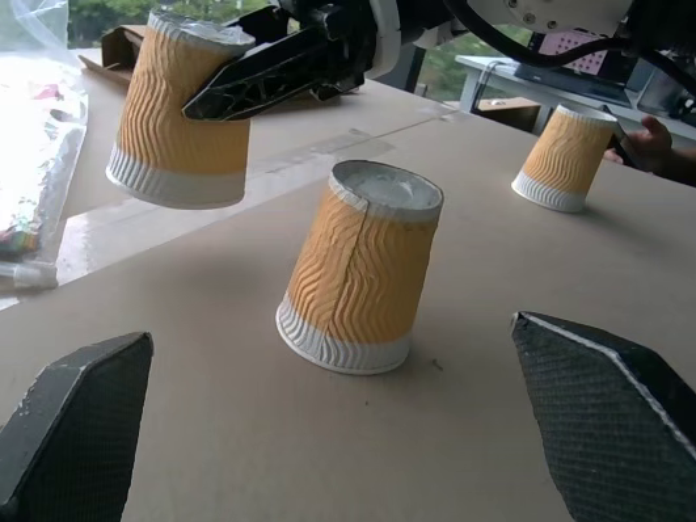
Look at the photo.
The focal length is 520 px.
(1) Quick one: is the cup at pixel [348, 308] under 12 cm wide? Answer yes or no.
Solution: Yes
